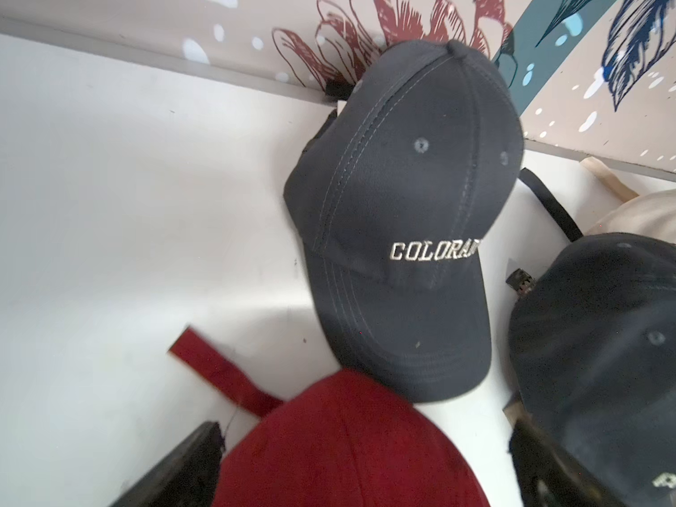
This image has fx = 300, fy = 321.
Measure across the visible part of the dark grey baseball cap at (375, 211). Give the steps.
Physical size ≈ 14.7 cm
Edge pixels: (284, 198), (488, 229)
Size in the image = sqrt((488 - 284)^2 + (229 - 198)^2) = 206 px
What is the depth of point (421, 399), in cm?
20.9
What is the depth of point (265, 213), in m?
0.233
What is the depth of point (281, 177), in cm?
24.7
